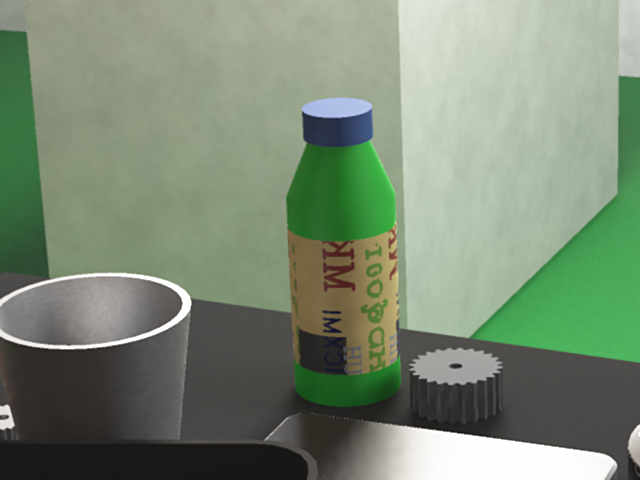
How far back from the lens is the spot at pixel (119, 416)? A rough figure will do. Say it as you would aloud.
seventy-five centimetres

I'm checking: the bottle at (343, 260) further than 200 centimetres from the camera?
no

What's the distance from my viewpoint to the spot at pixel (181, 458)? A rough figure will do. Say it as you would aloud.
seventy-four centimetres

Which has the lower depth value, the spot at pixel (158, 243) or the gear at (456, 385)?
the gear at (456, 385)

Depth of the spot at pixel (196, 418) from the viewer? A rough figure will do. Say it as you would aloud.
eighty-seven centimetres

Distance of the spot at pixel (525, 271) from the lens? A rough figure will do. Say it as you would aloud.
two hundred seventy-one centimetres

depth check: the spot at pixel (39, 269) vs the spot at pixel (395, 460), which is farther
the spot at pixel (39, 269)

